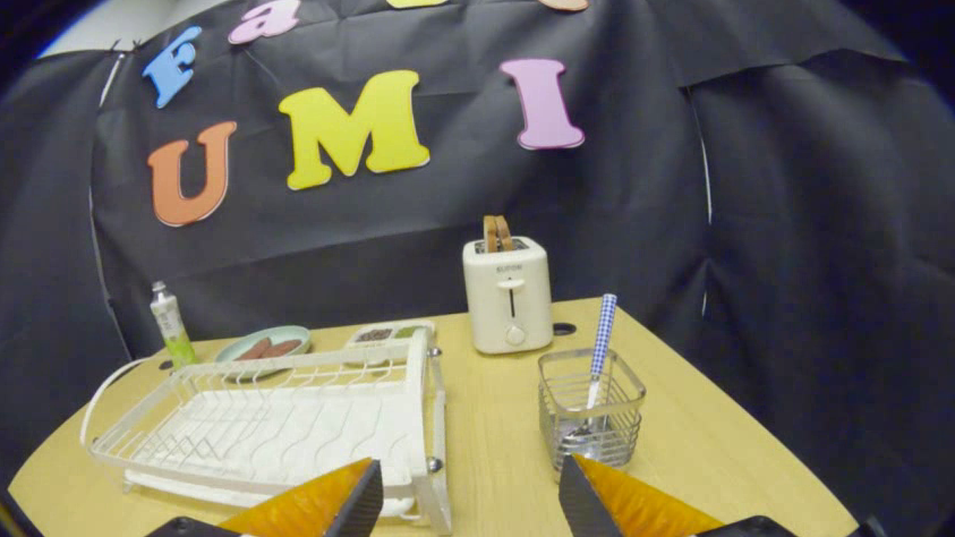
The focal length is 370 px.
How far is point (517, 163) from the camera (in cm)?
76.0
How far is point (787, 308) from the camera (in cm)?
56.7
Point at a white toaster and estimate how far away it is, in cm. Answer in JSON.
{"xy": [509, 291], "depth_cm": 50.4}
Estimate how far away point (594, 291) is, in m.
0.881
